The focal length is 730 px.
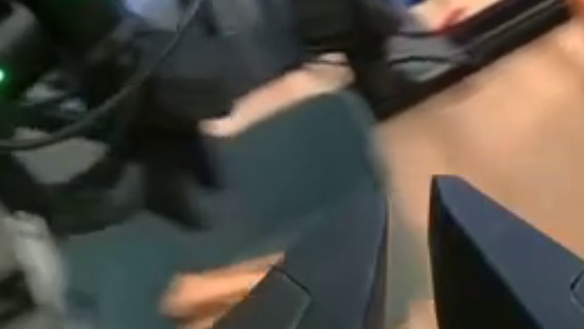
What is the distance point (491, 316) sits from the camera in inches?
3.09

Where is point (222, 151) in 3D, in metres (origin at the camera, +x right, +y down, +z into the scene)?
(-0.058, -0.013, 0.642)

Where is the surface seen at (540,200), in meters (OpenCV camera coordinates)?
(0.203, 0.029, 0.588)

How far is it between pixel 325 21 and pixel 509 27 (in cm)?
21.2

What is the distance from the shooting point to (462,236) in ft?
0.282

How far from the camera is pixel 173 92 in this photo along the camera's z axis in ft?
1.452

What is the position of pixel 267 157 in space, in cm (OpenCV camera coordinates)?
(-2.0, -0.7, 65.2)

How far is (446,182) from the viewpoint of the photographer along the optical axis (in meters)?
0.103

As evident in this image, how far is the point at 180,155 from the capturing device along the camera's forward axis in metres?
0.475

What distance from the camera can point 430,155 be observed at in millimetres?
689

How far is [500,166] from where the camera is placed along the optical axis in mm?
637

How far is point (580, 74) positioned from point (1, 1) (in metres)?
0.513

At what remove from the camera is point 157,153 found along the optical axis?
18.07 inches

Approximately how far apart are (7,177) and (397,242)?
382 mm

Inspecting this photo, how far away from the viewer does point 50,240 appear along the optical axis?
2.389 ft

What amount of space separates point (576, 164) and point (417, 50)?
23.2 cm
